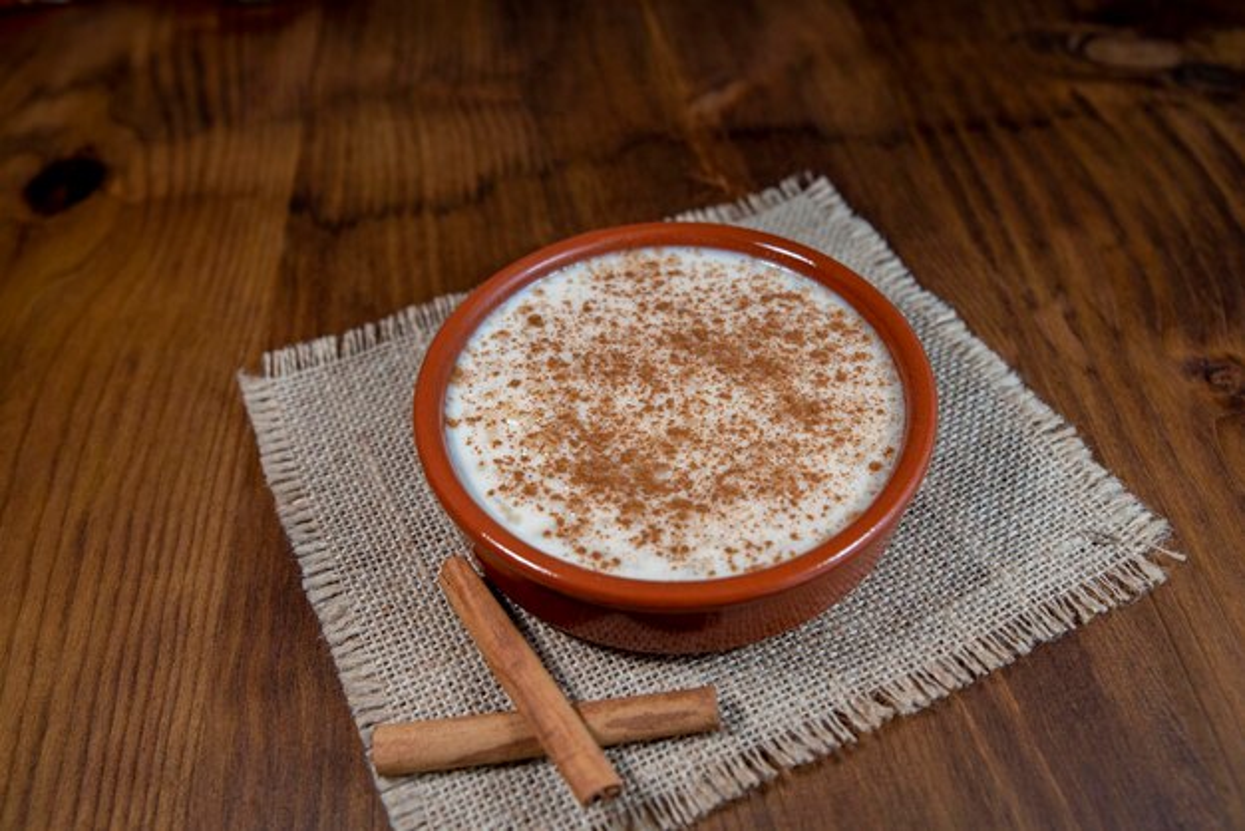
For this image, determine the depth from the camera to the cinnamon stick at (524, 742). 42.7 centimeters, roughly.
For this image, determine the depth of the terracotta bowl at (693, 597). 41.4 centimeters, roughly.
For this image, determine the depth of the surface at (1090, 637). 45.2 centimeters, roughly.
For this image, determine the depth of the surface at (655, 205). 59.0 centimeters, roughly.
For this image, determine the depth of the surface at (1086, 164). 60.1 centimeters, roughly.
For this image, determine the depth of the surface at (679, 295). 50.2 centimeters, roughly.
